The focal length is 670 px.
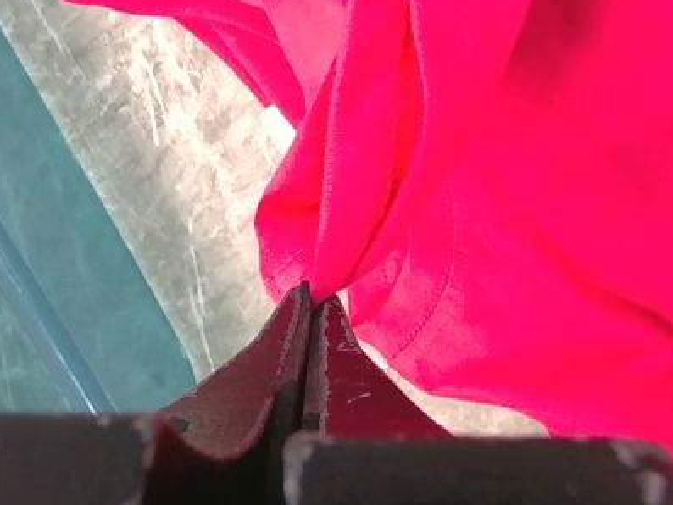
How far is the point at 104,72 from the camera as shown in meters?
0.289

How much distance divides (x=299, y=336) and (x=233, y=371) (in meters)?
0.019

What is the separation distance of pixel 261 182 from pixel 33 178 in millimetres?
128

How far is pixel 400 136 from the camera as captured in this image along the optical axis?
159 mm

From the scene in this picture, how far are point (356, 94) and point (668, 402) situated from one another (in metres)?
0.159

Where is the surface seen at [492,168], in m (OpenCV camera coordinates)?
(0.052, -0.028, 0.219)

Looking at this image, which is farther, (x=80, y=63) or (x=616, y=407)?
(x=80, y=63)

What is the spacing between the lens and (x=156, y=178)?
0.985 ft

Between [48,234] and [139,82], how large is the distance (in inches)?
4.15

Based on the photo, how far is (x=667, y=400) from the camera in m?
0.226

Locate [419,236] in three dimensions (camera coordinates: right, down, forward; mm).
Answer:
(29, -6, 233)

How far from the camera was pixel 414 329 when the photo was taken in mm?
249

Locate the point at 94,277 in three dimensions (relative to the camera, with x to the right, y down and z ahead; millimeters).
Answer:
(-123, 12, 339)

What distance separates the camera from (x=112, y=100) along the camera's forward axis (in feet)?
0.961

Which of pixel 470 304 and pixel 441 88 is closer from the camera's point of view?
pixel 441 88

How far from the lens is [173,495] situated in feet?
0.140

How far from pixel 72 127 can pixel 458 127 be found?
209 millimetres

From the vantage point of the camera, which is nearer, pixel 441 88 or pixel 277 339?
pixel 277 339

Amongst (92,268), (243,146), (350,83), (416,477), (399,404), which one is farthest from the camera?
(92,268)

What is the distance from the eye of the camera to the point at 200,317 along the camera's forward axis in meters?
0.323

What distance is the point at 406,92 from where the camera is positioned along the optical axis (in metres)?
0.158

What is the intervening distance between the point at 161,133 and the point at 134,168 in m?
0.025

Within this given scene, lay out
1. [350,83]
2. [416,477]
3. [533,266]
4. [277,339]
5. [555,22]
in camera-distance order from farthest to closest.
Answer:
[533,266] → [555,22] → [350,83] → [277,339] → [416,477]
